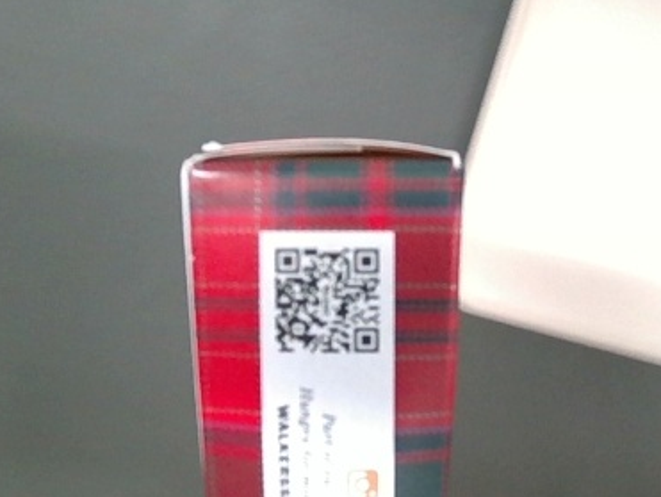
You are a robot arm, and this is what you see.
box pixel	(330, 405)
